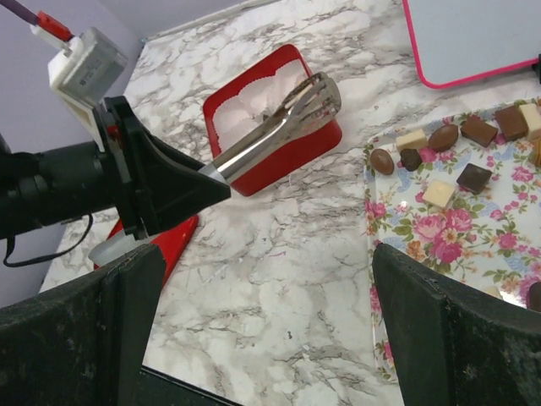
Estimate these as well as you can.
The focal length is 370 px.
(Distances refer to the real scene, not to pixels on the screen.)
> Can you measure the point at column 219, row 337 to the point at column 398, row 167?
Straight line: 12.8 inches.
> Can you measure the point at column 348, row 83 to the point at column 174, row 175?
Straight line: 14.2 inches.
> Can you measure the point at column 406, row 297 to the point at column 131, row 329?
Straight line: 3.4 inches.
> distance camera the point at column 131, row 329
I'd say 4.6 inches.
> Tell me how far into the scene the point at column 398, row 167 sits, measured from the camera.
Depth: 18.0 inches.
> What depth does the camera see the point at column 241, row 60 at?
28.3 inches from the camera.
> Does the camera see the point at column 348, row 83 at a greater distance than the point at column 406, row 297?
Yes
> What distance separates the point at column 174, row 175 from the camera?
The camera is 11.9 inches from the point at column 174, row 175.
